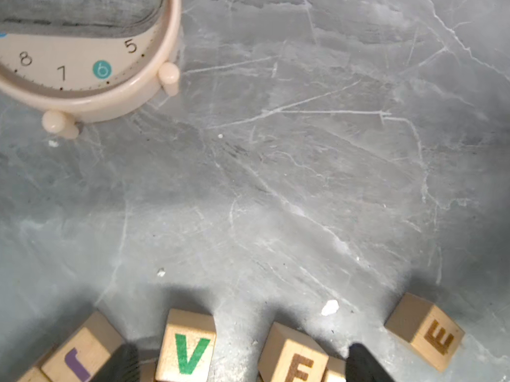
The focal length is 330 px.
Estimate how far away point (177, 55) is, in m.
0.23
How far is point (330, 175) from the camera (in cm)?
23.8
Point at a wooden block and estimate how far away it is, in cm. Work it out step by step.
Location: (418, 322)
Opposite edges: (411, 348), (442, 310)
Size in the image = √((442 − 411)² + (348 − 310)²) = 49 px
Actual size ≈ 3.1 cm
Depth = focal length × actual size ÷ size in the image = 330 × 3.1 ÷ 49 = 20.9 cm
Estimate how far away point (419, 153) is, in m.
0.25
